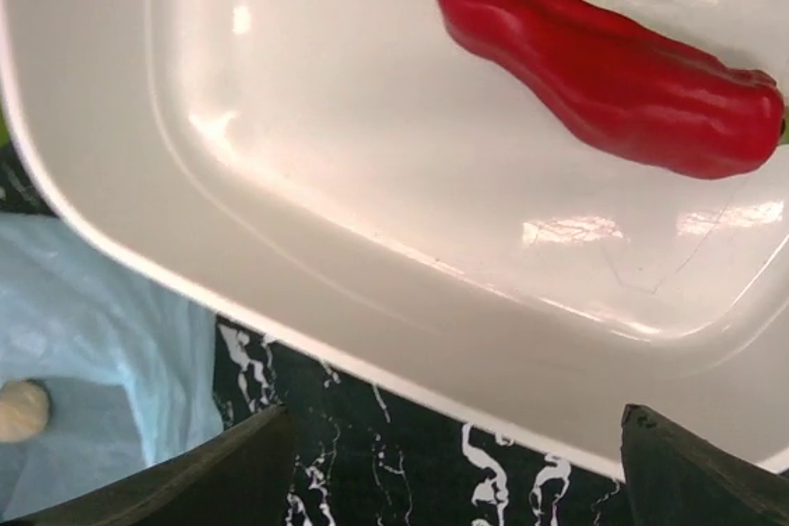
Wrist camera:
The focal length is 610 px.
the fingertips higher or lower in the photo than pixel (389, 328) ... Lower.
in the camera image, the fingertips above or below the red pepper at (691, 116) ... Below.
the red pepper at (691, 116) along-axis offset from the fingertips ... 119 millimeters.
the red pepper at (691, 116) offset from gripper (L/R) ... Right: 92 millimeters.
